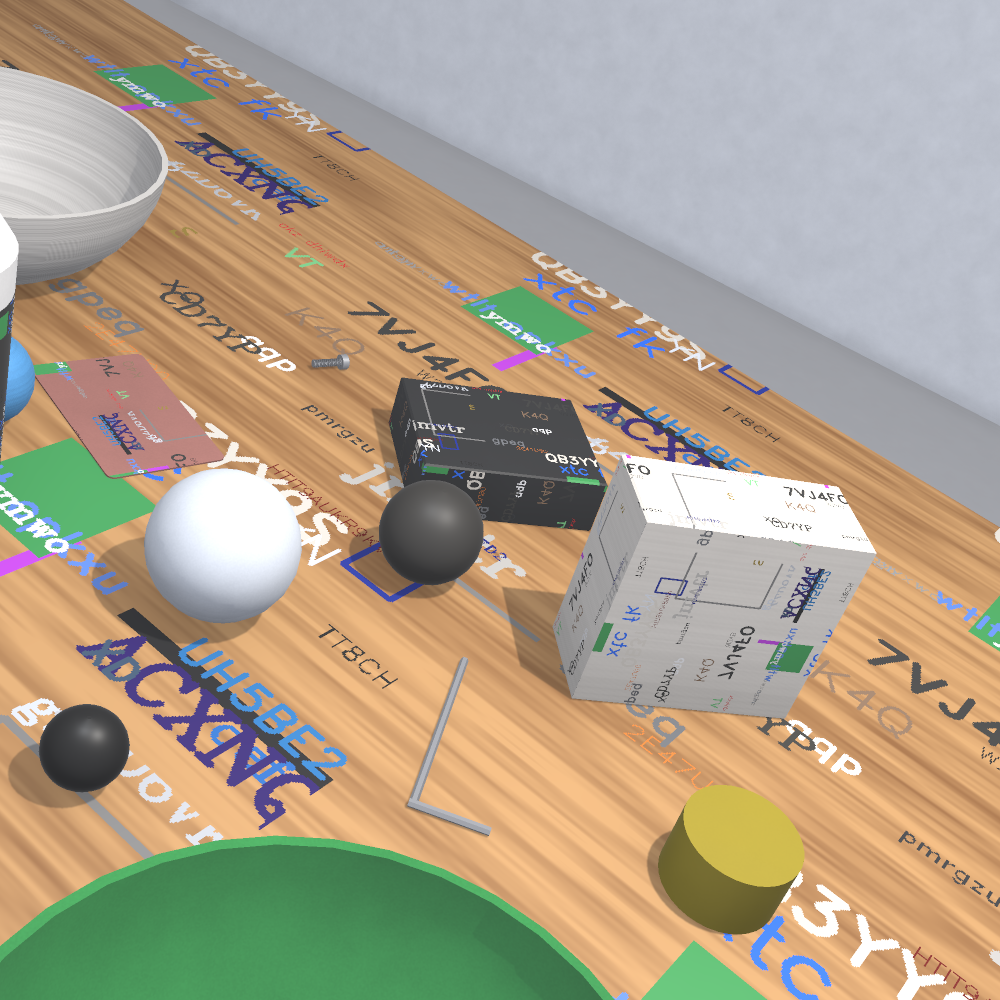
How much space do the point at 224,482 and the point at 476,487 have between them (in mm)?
142

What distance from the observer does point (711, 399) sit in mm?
766

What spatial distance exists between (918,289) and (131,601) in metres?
2.802

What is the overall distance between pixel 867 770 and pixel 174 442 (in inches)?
12.63

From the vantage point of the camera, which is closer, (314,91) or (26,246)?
(26,246)

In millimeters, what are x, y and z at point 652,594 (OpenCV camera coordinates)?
(56, 35, 503)

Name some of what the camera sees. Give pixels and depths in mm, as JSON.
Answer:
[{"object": "cylinder", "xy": [730, 859], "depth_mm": 450}, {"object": "hex key", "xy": [430, 758], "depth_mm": 481}]

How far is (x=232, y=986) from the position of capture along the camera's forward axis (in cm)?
36.9

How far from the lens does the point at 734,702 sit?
0.546 m

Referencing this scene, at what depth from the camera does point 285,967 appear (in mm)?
374

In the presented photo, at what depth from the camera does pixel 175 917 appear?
1.181 ft

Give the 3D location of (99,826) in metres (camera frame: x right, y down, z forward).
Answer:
(-0.124, 0.101, 0.422)

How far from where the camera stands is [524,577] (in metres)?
0.585

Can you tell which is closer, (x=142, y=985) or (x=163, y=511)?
(x=142, y=985)

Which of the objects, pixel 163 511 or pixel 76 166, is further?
pixel 76 166

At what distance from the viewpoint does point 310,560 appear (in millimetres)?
555

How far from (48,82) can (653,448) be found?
1.214ft

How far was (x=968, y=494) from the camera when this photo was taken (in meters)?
2.759
